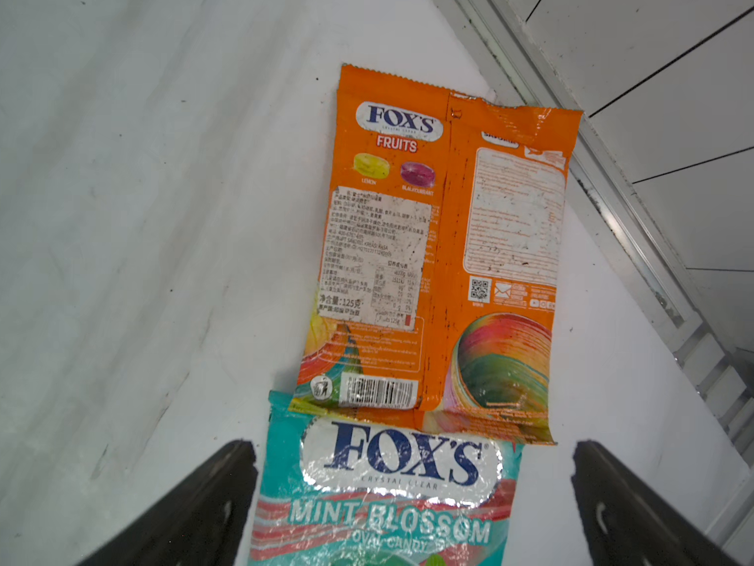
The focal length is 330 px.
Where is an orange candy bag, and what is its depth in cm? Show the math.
Position in the image: (428, 345)
Edges: (420, 430), (470, 96)
Apparent size = sqrt((470 - 420)^2 + (430 - 96)^2) = 338 px
Actual size: about 16.8 cm
Depth = focal length * actual size / apparent size = 330 * 16.8 / 338 = 16.4 cm
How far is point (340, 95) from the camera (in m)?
0.170
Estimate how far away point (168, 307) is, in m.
0.162
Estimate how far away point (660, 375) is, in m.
0.212
